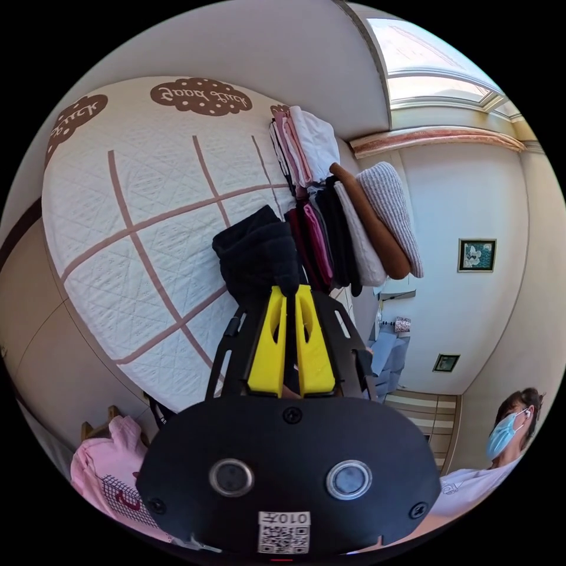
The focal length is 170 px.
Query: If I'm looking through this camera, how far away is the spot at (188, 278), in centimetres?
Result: 34.4 cm
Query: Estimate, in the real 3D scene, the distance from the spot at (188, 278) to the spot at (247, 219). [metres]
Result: 0.236 m
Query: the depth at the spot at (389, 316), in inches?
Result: 116.8 in
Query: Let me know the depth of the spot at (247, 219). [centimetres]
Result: 44.9 cm
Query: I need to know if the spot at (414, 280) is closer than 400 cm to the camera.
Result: Yep
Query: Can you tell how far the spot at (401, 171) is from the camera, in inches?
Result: 64.2 in
